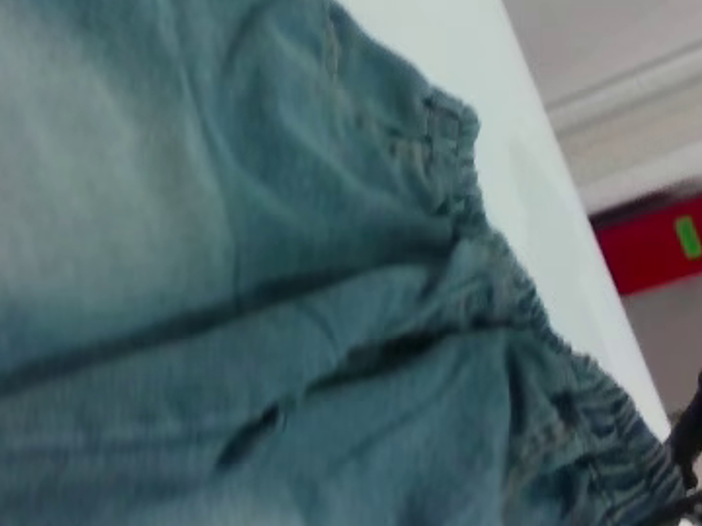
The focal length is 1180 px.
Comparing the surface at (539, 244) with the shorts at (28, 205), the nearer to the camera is the shorts at (28, 205).
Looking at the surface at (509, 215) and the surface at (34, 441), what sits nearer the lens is the surface at (34, 441).
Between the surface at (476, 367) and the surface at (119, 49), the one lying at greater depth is the surface at (476, 367).
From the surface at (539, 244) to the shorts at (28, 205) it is 46.7 cm.
